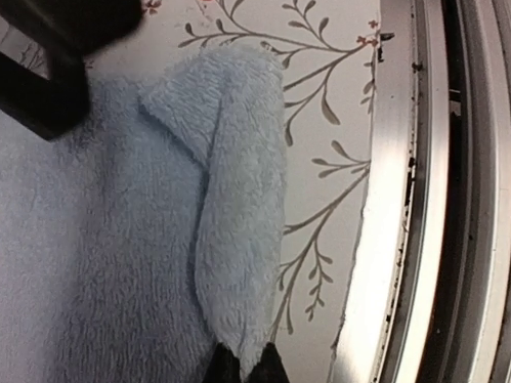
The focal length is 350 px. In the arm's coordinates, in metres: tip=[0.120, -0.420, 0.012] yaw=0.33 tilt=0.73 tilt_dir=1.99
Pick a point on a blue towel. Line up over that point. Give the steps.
Blue towel: pixel (91, 259)
Going straight down, the gripper lands at: (245, 357)
Offset right in the image ≈ -0.056 m
Offset up in the image ≈ 0.029 m
Image right, in the arm's axes = (cos(yaw), sin(yaw)) = (cos(0.33), sin(0.33)) = (0.946, 0.324)
Image up, in the arm's axes = (-sin(yaw), cos(yaw)) = (-0.324, 0.946)
Move = offset right * image right + offset up * image up = -0.056 * (0.946, 0.324) + 0.029 * (-0.324, 0.946) = (-0.062, 0.009) m
Target = tip + move = (0.120, -0.420) + (-0.062, 0.009) = (0.058, -0.411) m
Distance to move = sqrt((-0.062)^2 + 0.009^2) = 0.063 m
Lined up before moving (within 0.02 m)? 0.063 >= 0.02, so no
